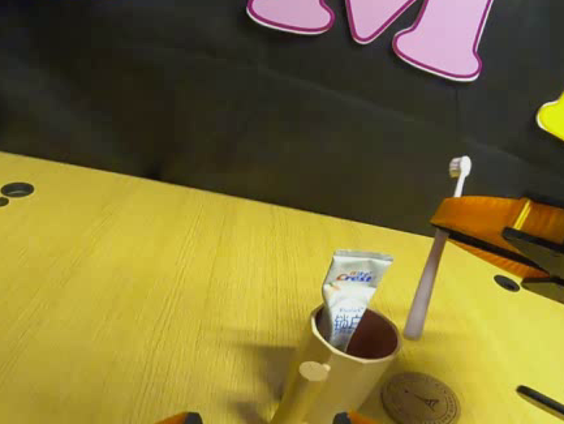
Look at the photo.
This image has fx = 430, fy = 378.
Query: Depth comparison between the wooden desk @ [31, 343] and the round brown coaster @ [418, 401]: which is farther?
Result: round brown coaster
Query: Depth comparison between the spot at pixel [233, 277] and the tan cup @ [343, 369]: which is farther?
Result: spot at pixel [233, 277]
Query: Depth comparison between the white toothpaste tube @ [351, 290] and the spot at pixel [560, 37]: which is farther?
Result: spot at pixel [560, 37]
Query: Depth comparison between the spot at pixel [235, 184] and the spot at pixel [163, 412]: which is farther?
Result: spot at pixel [235, 184]
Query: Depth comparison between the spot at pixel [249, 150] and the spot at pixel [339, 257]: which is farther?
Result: spot at pixel [249, 150]
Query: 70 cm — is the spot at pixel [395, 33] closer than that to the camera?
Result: Yep.
